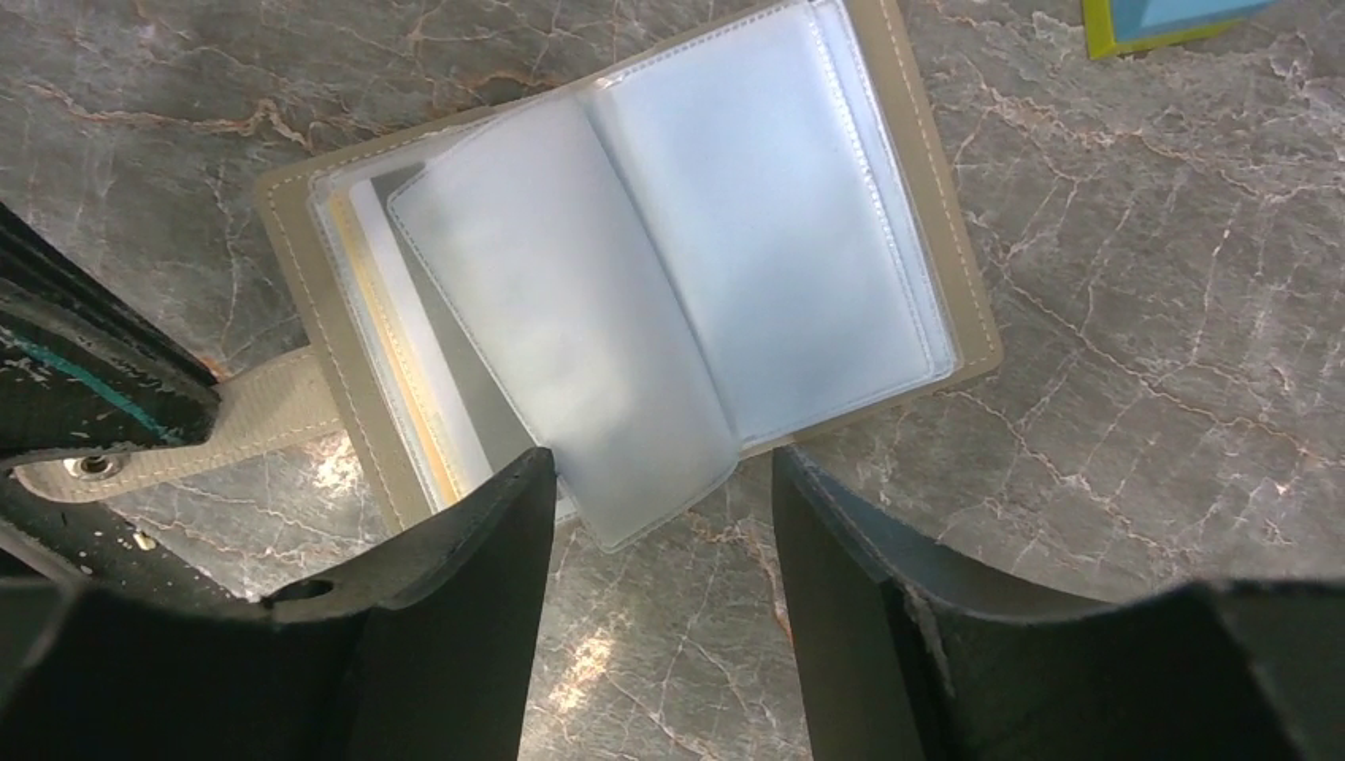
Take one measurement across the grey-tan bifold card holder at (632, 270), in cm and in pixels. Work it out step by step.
True span: about 15.8 cm
Opposite edges: (333, 397), (952, 188)
Span in the image = sqrt((952 - 333)^2 + (397 - 188)^2) = 653 px
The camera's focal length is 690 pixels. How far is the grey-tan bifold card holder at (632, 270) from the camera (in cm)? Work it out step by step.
Distance = focal length * true span / span in the image = 690 * 15.8 / 653 = 16.7 cm
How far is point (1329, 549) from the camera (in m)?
0.18
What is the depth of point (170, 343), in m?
0.14
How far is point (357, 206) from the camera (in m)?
0.16
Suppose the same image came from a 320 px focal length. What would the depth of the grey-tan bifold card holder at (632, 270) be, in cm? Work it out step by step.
Distance = focal length * true span / span in the image = 320 * 15.8 / 653 = 7.7 cm
